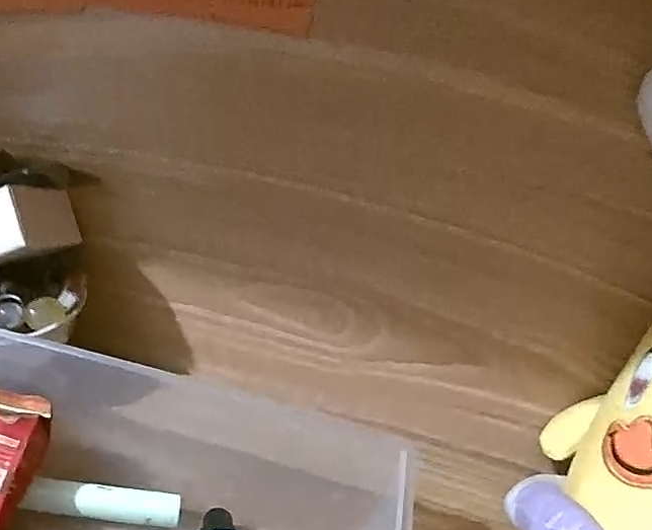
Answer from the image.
In this image, the depth of point (451, 104) is roughly 0.309 m.
From point (451, 104) to point (67, 351) it is 0.220 m.
From the viewpoint of this photo, point (140, 469) is 0.268 m away.
From the lens, point (381, 508) is about 0.242 m away.
The distance between the lens and point (90, 172) is 0.344 m.
The camera is separated from point (103, 361) by 0.248 m.
From the look of it, point (558, 384) is 0.350 m from the camera.
Looking through the camera, point (67, 351) is about 0.248 m away.
